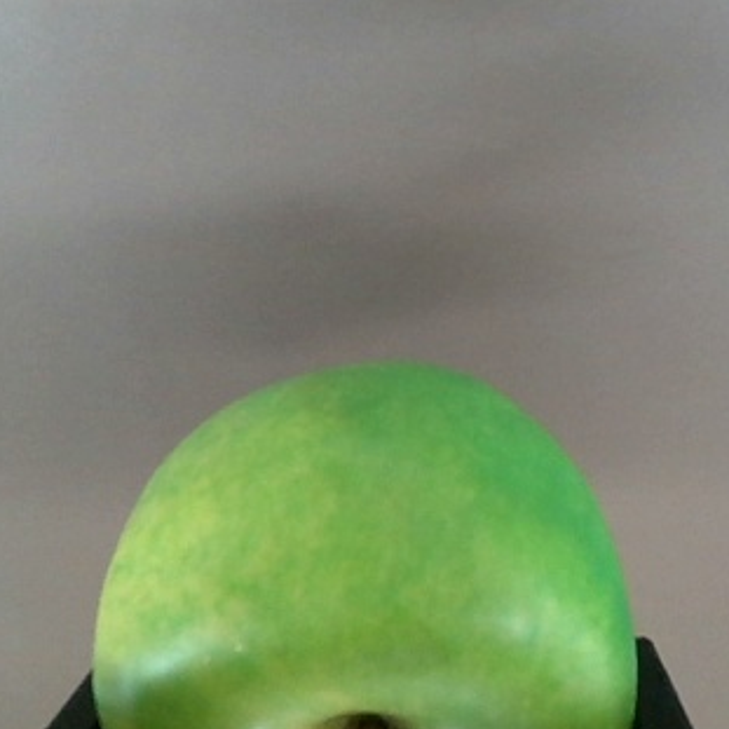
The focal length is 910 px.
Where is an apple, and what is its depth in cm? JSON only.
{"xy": [366, 650], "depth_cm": 10.9}
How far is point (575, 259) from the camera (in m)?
0.410
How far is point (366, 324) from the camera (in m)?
0.441
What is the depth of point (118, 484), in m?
0.513
